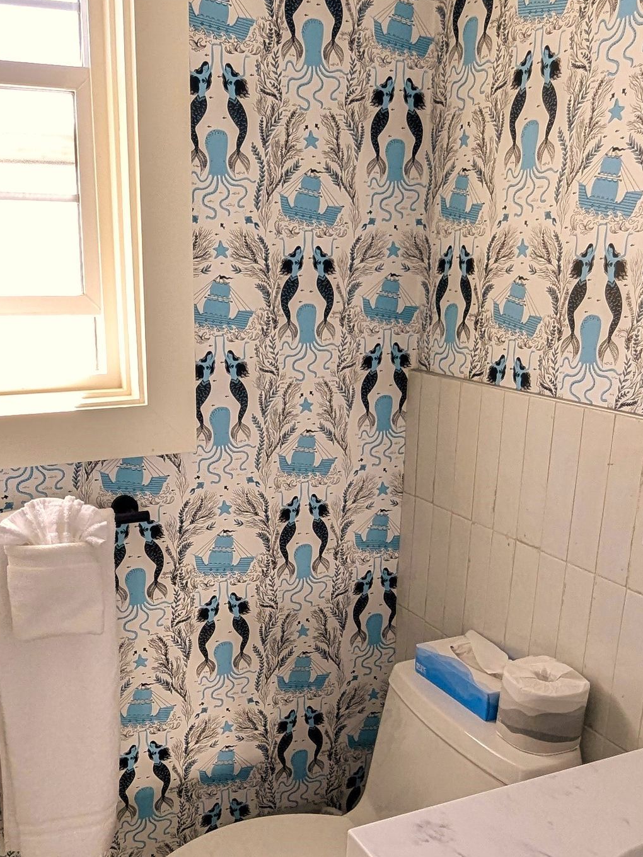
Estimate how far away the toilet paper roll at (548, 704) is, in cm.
127.7
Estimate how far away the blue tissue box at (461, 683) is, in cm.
142.2
